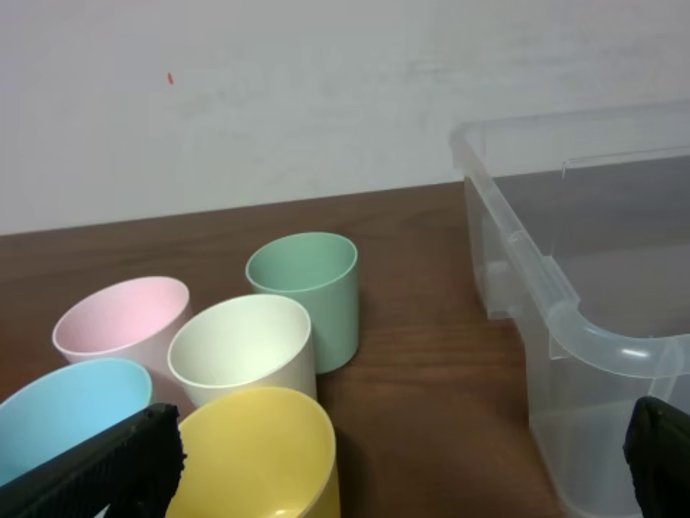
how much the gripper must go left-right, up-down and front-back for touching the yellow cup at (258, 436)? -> left 6.6 cm, then down 10.4 cm, then forward 9.5 cm
